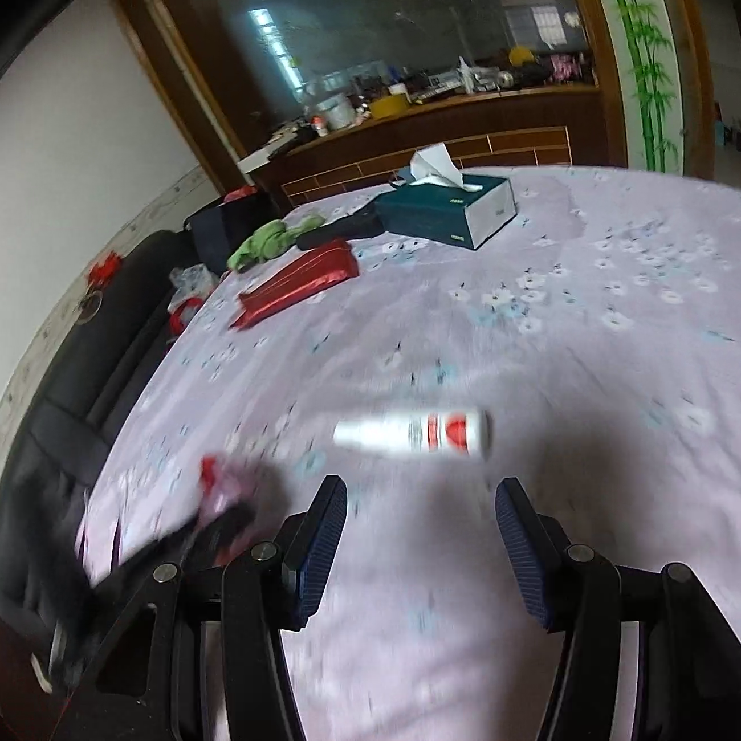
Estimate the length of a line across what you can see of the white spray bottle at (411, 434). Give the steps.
Actual size ≈ 2.6 cm
Edge pixels: (411, 454), (413, 410)
Size in pixels = √((413 − 411)² + (454 − 410)²) = 44 px
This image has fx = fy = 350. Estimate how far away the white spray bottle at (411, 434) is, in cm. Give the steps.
Distance from the camera = focal length × actual size / size in pixels = 350 × 2.6 / 44 = 20.7 cm
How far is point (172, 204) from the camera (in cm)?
113.9
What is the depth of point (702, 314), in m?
0.208
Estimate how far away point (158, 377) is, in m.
0.427
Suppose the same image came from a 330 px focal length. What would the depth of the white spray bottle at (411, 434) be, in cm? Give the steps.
Distance from the camera = focal length × actual size / size in pixels = 330 × 2.6 / 44 = 19.5 cm
